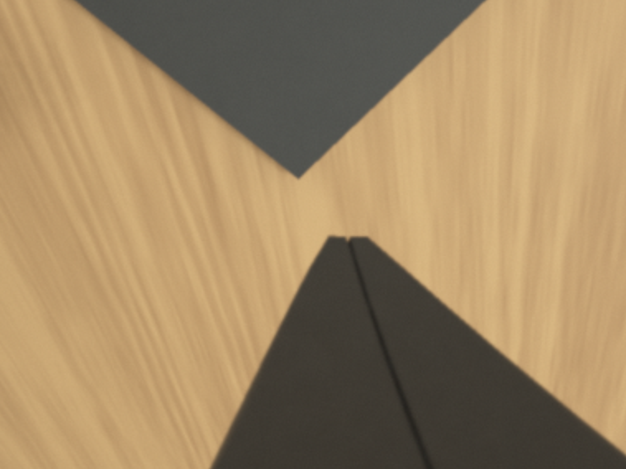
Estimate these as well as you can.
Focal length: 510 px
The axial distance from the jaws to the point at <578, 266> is 9.7 cm.
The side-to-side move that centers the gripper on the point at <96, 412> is 10.7 cm to the left.
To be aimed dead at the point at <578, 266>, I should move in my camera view down.
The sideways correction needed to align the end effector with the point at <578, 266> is 12.7 cm to the right.
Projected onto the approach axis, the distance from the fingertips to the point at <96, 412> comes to 9.5 cm.
